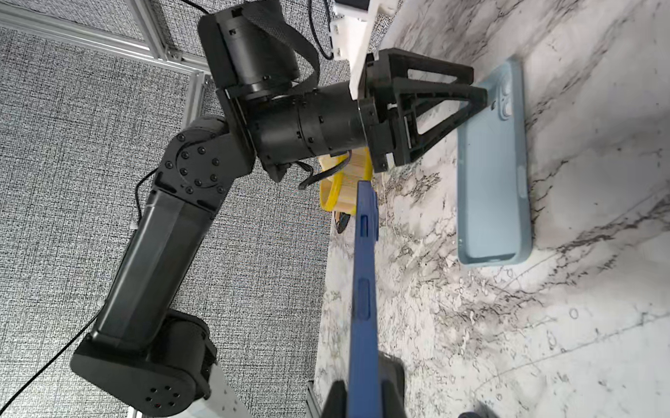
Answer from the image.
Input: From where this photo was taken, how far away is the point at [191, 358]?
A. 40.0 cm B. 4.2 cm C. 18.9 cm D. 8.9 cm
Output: A.
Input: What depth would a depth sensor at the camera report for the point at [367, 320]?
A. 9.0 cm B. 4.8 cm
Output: A.
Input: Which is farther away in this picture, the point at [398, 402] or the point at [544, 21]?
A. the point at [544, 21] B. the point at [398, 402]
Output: A.
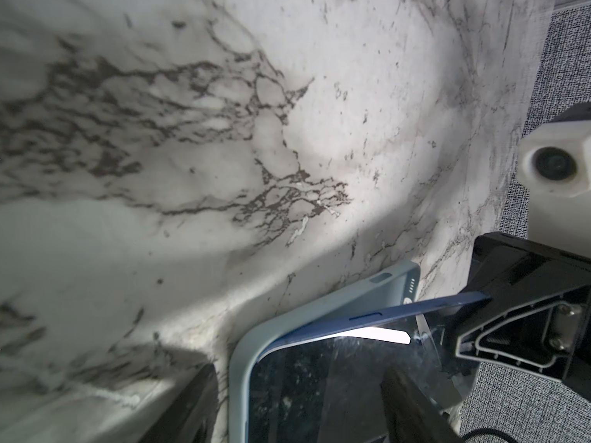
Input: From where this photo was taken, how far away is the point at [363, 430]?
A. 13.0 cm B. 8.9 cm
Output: A.
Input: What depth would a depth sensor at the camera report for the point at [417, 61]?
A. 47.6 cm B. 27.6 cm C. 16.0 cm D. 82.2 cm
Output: C.
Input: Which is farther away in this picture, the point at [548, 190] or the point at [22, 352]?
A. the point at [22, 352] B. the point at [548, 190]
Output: B.
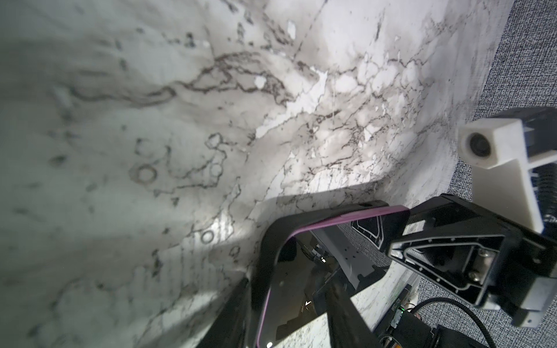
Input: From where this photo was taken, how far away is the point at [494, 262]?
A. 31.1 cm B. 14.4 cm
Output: B.
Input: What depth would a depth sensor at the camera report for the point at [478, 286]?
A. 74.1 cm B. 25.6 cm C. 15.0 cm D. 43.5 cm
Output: C.
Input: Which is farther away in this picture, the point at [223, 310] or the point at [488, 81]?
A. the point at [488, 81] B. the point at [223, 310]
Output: A.
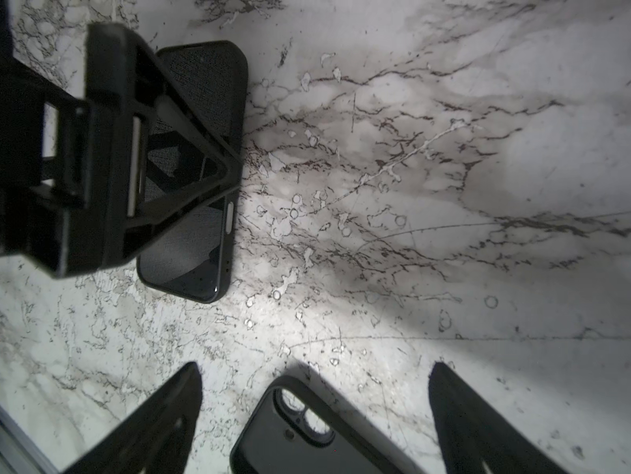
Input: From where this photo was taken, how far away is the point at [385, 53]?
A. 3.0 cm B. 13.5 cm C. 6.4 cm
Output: B.
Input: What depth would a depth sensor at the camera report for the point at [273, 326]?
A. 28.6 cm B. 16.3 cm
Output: B.
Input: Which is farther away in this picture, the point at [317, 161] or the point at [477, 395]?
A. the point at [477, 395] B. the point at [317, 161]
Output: B.
